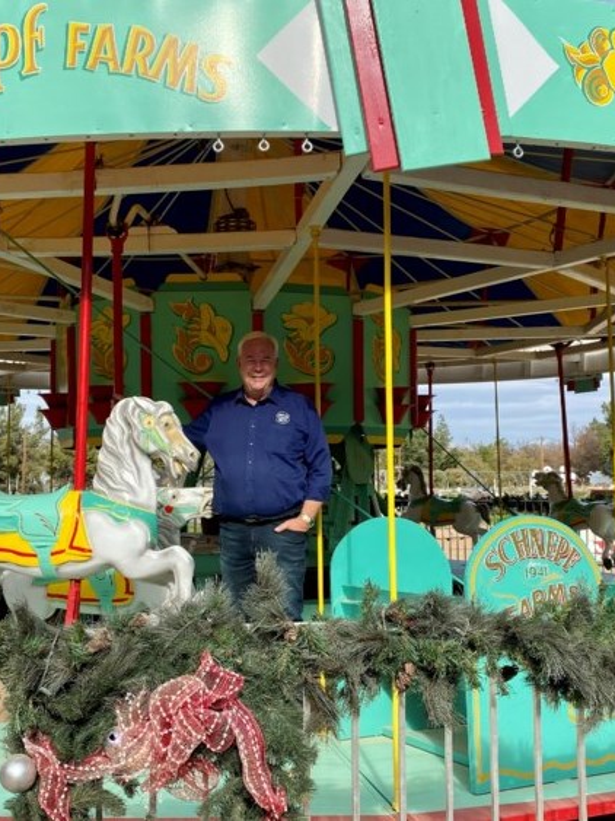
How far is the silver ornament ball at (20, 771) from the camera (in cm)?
228.5
